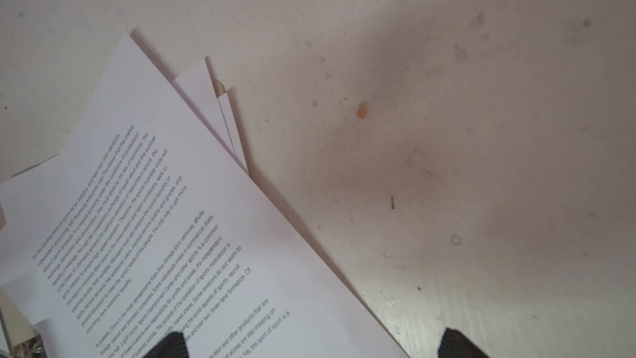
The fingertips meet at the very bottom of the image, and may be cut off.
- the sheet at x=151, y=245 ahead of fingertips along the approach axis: 9.1 centimetres
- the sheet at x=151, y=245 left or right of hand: Left
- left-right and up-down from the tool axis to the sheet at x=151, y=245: 10.7 centimetres to the left, 2.9 centimetres down
